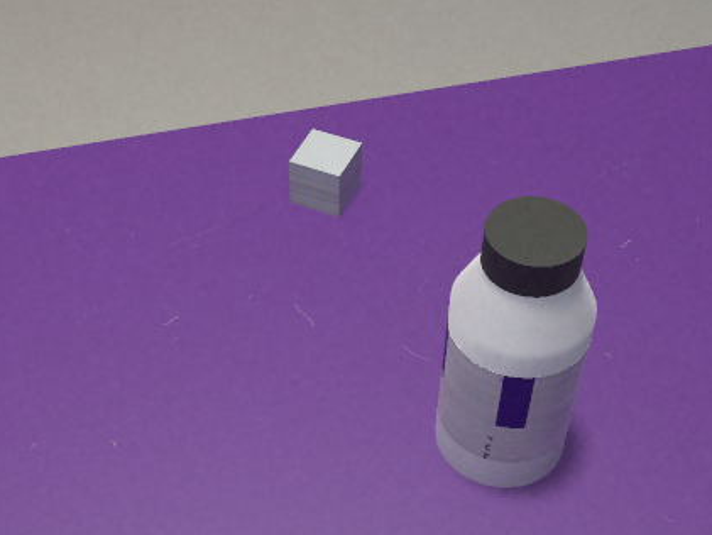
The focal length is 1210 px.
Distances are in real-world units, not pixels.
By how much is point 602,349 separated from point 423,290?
2.86 inches

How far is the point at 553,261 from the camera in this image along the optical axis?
35.8cm

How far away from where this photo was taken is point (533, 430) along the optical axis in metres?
0.402

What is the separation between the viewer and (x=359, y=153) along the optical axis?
1.696 ft

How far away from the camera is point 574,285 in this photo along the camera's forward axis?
0.373m

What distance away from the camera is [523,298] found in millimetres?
368

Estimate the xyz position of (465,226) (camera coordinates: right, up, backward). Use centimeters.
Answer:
(4.6, 1.7, -51.5)

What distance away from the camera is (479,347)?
1.244 feet

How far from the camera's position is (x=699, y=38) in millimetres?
2187

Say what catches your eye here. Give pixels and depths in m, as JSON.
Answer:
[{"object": "bottle", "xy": [516, 344], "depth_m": 0.373}, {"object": "cube", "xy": [325, 171], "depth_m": 0.503}]

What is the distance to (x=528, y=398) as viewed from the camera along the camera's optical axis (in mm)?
389

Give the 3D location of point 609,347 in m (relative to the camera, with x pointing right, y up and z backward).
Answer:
(0.096, -0.031, -0.470)
